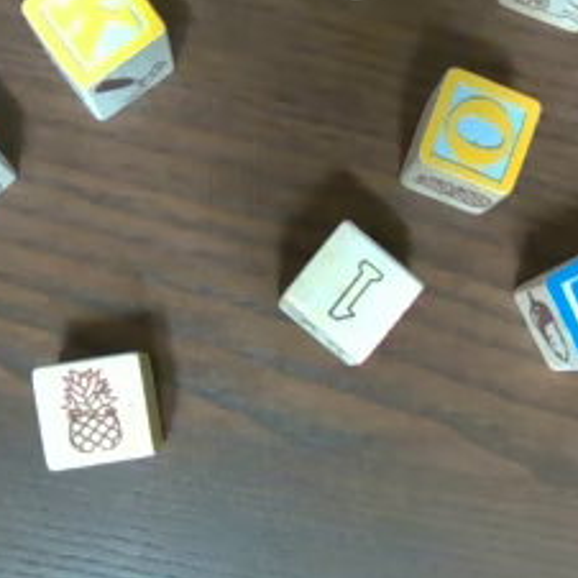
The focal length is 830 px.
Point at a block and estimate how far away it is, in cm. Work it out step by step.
Location: (93, 16)
Edge pixels: (58, 65), (147, 0)
Span in the image = √((147 − 58)² + (65 − 0)²) = 110 px
Real span ≈ 3.1 cm
Depth = focal length × real span ÷ span in the image = 830 × 3.1 ÷ 110 = 23.4 cm
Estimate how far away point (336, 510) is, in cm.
27.0
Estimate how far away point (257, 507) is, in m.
0.27
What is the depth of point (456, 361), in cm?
27.2
